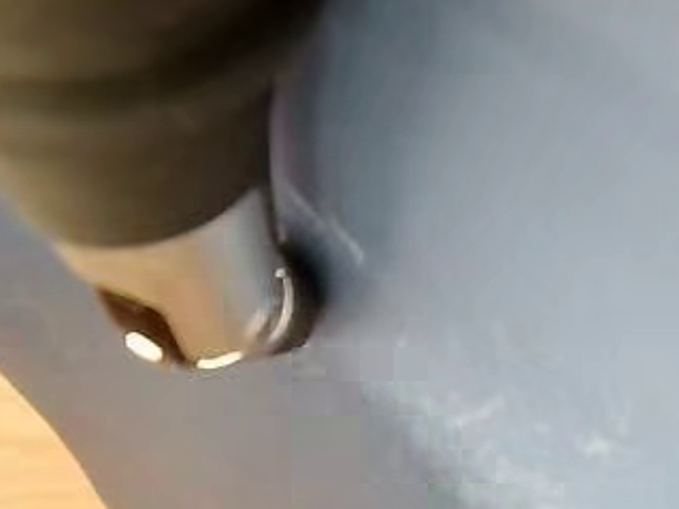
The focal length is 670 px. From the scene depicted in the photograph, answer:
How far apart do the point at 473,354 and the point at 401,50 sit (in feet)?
0.15

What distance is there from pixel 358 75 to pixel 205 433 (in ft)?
0.34

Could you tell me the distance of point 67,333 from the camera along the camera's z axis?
0.625ft

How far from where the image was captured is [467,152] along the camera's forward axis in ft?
0.29

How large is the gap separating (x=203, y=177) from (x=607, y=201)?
0.177 feet

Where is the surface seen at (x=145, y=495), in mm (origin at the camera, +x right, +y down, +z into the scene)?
(-52, 65, 194)

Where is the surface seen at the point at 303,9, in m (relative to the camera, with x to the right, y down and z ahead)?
(-0.005, -0.031, 0.085)

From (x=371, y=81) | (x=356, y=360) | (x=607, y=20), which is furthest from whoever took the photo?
(x=356, y=360)

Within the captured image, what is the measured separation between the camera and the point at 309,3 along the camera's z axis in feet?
0.28

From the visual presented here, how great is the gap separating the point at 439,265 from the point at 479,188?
15mm

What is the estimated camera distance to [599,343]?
8.7 cm

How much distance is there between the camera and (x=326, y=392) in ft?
0.42

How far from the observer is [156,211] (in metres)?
0.10

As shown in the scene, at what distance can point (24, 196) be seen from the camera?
3.73 inches

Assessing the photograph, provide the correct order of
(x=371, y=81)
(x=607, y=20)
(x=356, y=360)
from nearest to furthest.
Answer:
1. (x=607, y=20)
2. (x=371, y=81)
3. (x=356, y=360)

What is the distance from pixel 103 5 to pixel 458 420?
7.7 centimetres

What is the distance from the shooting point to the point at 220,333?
125mm

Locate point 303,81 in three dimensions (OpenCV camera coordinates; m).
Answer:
(-0.005, -0.026, 0.101)

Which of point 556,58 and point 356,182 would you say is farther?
point 356,182

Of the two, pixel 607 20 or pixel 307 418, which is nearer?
pixel 607 20

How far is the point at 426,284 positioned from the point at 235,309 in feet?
0.12

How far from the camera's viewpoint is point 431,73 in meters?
0.09

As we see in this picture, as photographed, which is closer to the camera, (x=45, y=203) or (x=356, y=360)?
(x=45, y=203)
